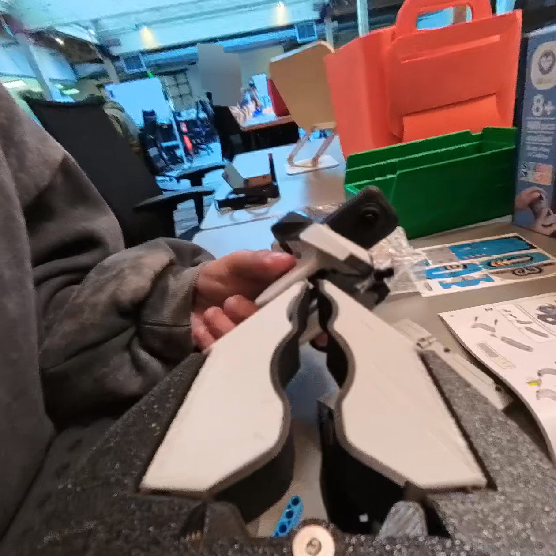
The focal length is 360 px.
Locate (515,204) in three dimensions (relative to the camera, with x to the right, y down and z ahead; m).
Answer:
(0.341, -0.102, 0.481)

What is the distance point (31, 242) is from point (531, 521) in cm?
42.4

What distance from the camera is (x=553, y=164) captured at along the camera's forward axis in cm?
40.7

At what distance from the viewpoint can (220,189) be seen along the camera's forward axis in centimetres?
110.6

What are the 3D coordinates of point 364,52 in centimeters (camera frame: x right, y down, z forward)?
(16.2, -38.9, 66.3)

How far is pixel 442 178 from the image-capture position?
1.588 feet

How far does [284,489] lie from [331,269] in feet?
0.44

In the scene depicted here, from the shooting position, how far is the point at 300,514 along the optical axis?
194 millimetres

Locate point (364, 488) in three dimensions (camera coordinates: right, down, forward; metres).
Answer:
(0.018, 0.043, 0.066)

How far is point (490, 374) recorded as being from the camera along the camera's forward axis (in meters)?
0.25

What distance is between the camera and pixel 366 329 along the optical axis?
0.327ft

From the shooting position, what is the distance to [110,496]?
6.2 cm

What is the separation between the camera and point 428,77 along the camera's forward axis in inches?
25.38

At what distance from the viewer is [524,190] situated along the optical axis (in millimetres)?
459

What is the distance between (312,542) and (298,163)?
128.1 centimetres
